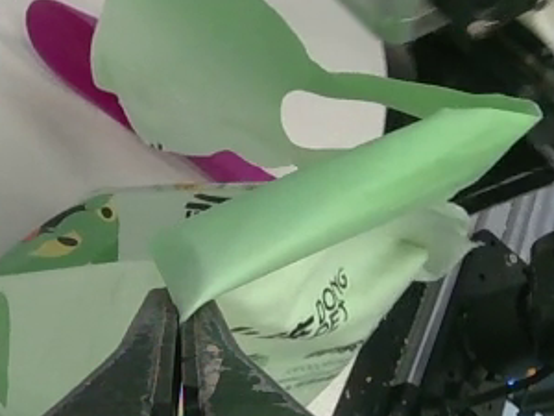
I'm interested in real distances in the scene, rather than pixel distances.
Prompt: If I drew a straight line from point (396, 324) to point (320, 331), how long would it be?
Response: 40 centimetres

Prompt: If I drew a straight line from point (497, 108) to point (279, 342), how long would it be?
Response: 8 centimetres

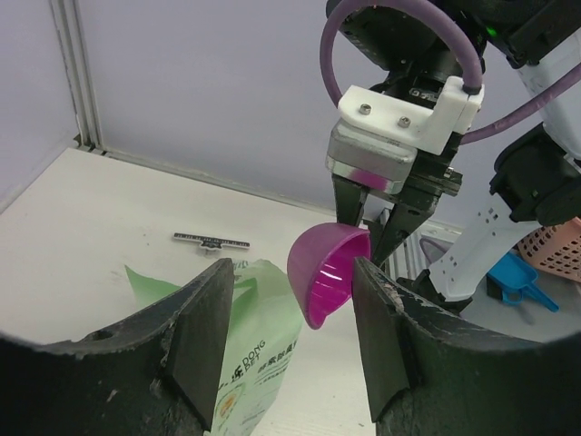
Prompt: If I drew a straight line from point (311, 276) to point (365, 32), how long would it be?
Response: 15 centimetres

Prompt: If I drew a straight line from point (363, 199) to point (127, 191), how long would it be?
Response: 63 centimetres

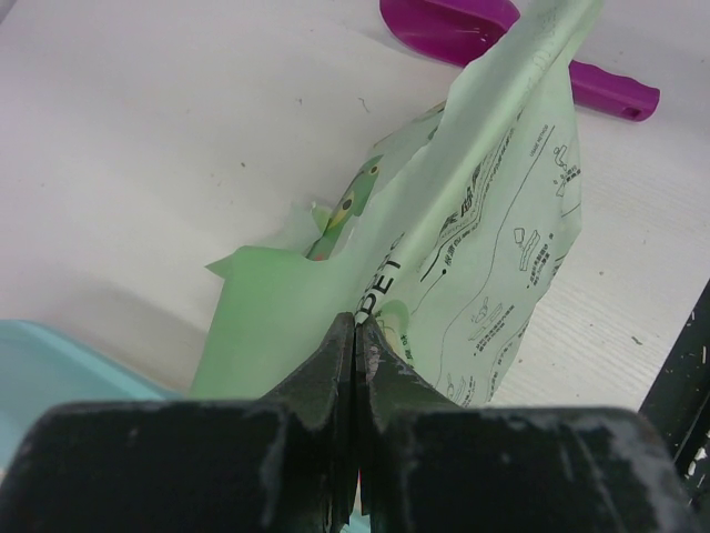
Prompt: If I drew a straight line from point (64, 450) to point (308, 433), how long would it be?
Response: 2 centimetres

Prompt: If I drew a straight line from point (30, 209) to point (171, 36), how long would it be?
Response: 21 centimetres

